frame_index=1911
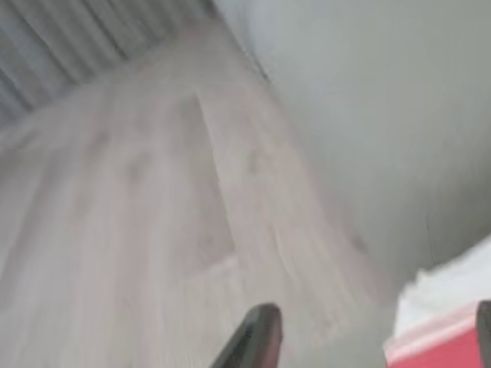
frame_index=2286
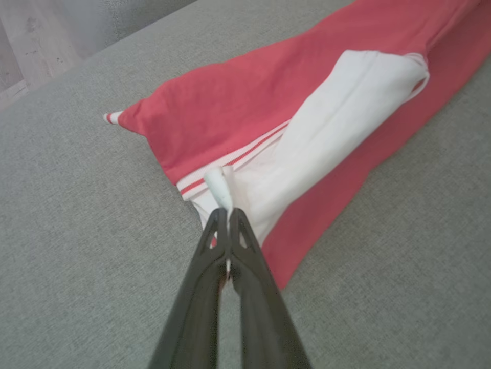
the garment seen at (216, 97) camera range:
0.2 metres
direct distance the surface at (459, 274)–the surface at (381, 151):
0.1 metres
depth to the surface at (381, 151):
0.2 metres
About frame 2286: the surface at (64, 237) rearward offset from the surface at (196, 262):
0.1 metres
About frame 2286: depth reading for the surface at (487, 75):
0.2 metres
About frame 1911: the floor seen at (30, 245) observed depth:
1.7 metres
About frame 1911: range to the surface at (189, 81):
2.4 metres
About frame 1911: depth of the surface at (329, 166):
0.7 metres
